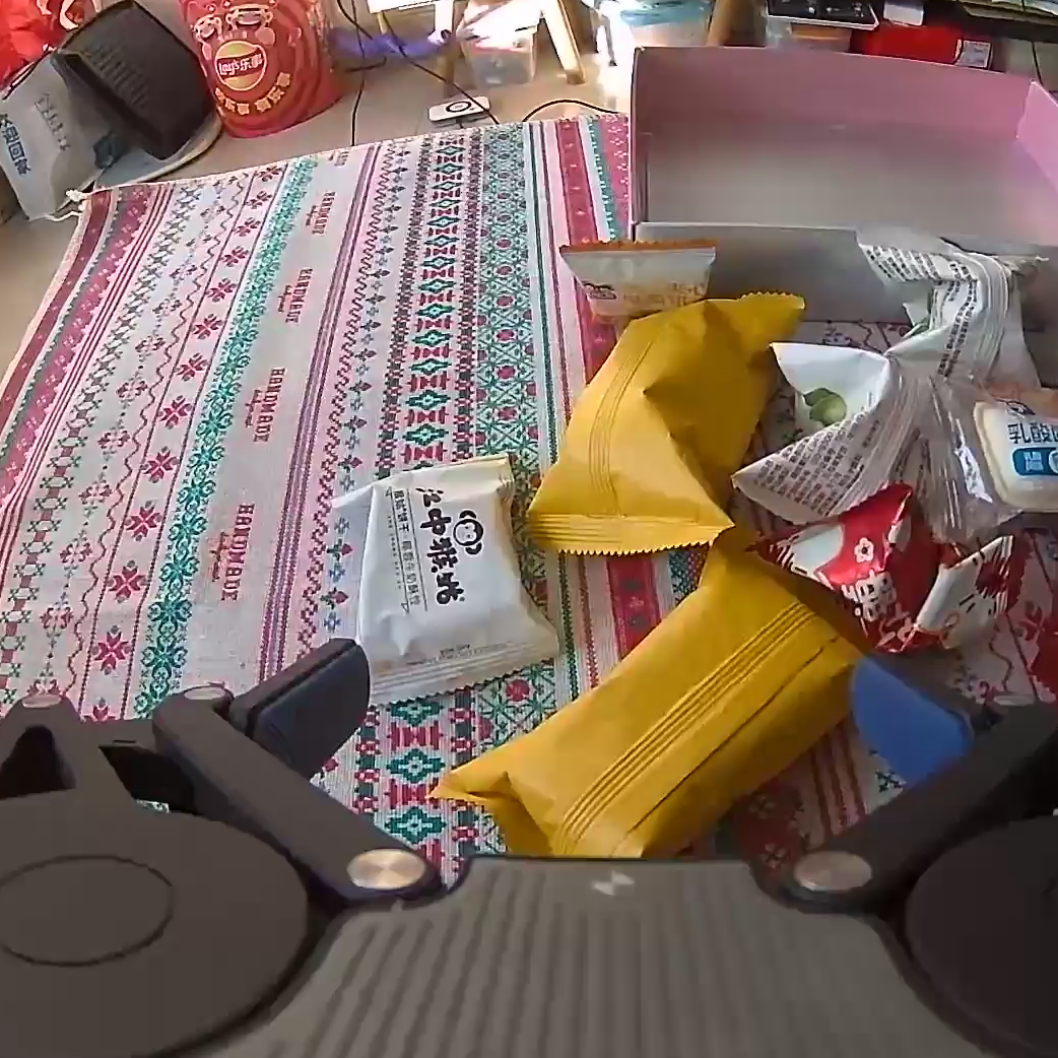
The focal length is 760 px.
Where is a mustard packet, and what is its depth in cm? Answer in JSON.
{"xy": [660, 430], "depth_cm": 21.1}
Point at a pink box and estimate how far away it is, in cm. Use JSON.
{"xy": [784, 154], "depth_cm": 38.5}
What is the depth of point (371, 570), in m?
0.223
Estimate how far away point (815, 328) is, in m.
0.297
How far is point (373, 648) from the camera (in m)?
0.212
